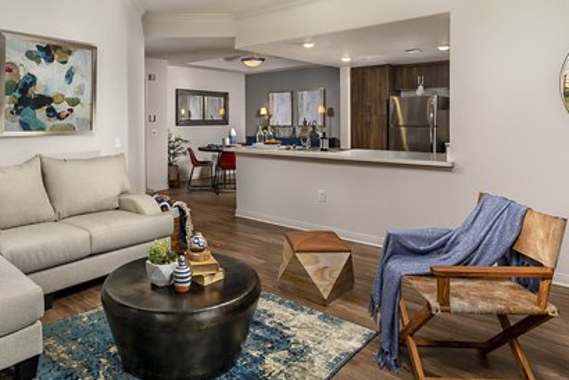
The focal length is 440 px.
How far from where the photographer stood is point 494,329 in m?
2.89

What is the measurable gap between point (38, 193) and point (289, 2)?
328 centimetres

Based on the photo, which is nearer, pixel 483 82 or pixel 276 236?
pixel 483 82

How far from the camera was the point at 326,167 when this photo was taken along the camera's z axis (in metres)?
5.01

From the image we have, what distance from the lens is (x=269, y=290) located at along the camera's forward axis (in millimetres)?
3338

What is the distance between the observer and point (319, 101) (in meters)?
9.30

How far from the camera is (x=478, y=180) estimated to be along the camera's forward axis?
3955mm

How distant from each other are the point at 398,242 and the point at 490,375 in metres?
0.77

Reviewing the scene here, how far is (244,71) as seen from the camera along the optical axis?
9.95 m

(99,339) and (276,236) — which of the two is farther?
(276,236)

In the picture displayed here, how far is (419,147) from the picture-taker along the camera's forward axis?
21.9 feet

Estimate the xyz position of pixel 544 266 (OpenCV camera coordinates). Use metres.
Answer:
(1.12, 0.33, 2.10)

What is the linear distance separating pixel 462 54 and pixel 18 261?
3.76m

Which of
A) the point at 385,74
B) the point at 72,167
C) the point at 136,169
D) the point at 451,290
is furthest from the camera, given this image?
the point at 385,74

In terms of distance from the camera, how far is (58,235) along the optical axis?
115 inches

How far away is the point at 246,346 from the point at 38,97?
2866 millimetres

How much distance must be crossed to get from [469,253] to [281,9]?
3.58 m

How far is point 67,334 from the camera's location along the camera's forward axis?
8.23 feet

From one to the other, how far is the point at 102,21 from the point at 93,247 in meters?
2.39

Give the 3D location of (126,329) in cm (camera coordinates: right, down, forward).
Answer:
(-73, 64, 200)

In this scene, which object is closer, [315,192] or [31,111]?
[31,111]

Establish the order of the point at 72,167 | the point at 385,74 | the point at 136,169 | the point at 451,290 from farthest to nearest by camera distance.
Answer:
the point at 385,74 > the point at 136,169 > the point at 72,167 > the point at 451,290

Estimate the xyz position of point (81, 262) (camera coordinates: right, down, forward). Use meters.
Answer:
(-1.46, 0.52, 3.05)
